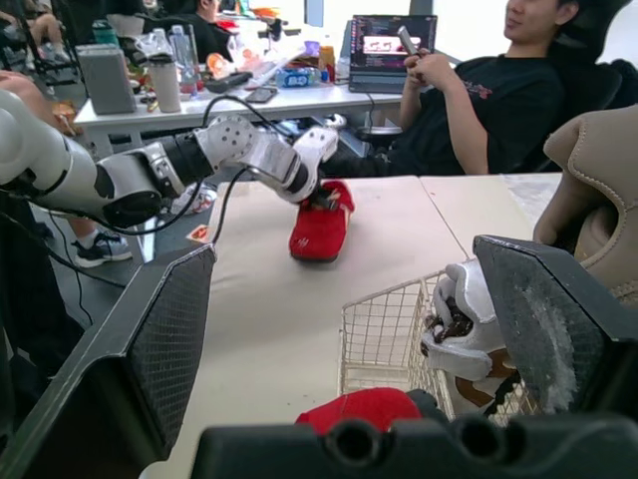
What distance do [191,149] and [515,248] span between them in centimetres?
42.8

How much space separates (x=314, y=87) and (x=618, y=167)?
1.469m

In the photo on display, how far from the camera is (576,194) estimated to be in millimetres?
226

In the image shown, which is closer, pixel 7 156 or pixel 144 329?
pixel 144 329

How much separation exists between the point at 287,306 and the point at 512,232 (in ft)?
1.323

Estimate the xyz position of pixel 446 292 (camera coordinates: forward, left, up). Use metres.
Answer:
(0.247, -0.080, -0.034)

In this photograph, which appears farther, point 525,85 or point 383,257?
point 525,85

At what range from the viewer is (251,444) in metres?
0.048

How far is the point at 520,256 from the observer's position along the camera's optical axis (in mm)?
81

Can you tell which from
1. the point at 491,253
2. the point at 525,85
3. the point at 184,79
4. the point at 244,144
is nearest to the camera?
the point at 491,253

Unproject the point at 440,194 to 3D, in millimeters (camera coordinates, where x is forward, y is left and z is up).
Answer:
(740, -228, 86)

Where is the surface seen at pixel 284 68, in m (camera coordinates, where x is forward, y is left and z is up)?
(1.506, 0.138, 0.663)

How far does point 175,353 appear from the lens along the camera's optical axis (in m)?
0.075

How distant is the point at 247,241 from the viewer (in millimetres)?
594

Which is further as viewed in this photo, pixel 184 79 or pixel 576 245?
pixel 184 79

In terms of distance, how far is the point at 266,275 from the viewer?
53.2cm

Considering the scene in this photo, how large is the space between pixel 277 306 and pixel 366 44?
4.323 ft

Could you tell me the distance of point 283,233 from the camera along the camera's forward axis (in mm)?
617

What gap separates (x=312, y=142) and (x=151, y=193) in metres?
0.234

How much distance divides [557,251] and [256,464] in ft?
0.219

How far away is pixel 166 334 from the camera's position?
7.1 centimetres

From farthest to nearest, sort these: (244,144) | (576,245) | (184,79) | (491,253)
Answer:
(184,79)
(244,144)
(576,245)
(491,253)

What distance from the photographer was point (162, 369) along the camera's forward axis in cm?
7.0
